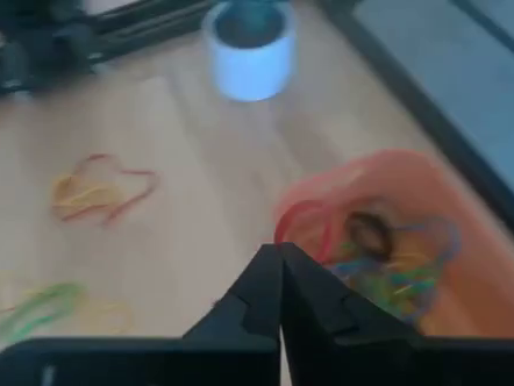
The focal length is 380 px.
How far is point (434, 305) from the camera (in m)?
0.319
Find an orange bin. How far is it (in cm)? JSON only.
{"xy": [471, 258], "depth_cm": 29.9}
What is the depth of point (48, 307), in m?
0.354
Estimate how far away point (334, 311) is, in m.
0.069
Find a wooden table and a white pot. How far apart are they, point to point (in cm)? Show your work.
Wooden table: pixel (168, 163), depth ≈ 42.3 cm
White pot: pixel (250, 64), depth ≈ 40.3 cm
Difference across the image ≈ 13.8 cm
Depth difference = 42.3 − 40.3 = 2.0 cm
Straight-line distance = √(difference across the image² + depth difference²) = √(13.8² + 2.0²) = 13.9 cm
